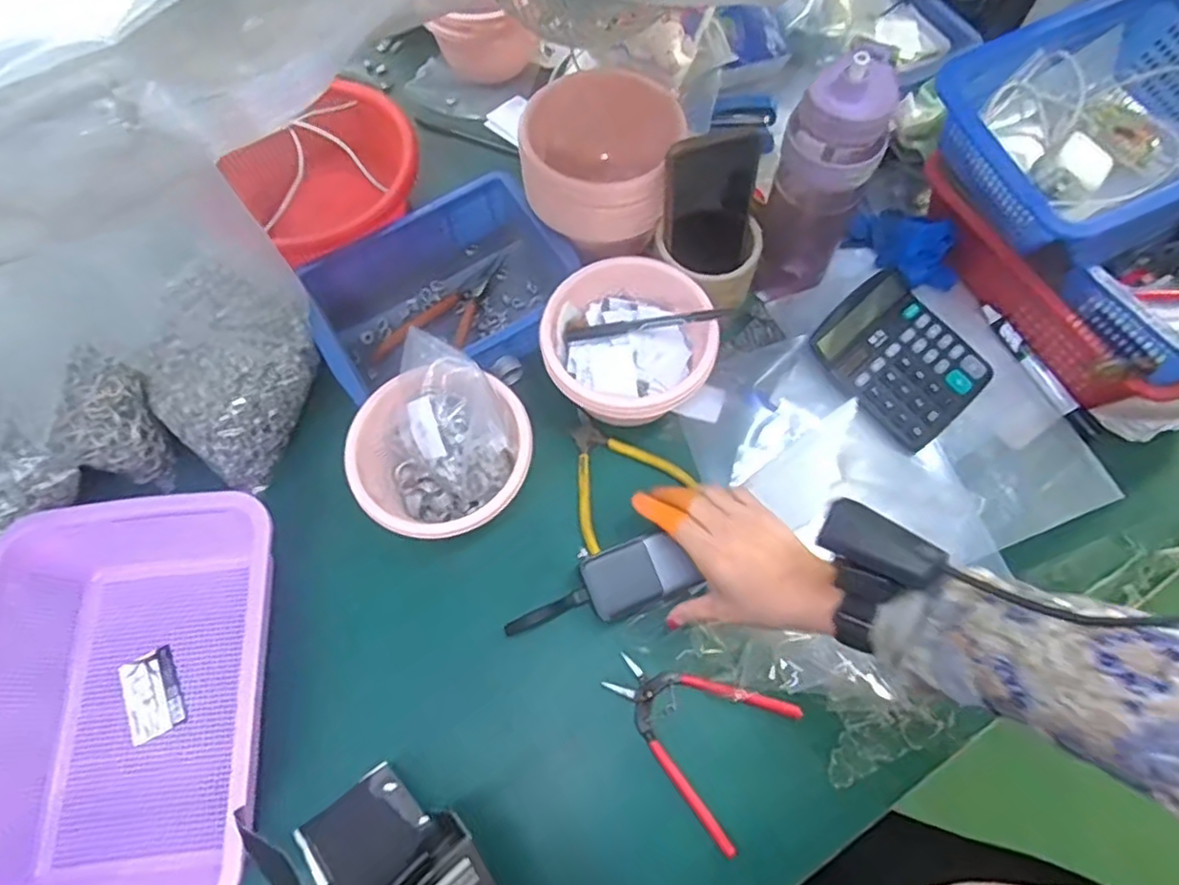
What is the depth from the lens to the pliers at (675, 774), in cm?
53.1
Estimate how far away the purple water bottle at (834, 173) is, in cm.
59.2
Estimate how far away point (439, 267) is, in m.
0.631
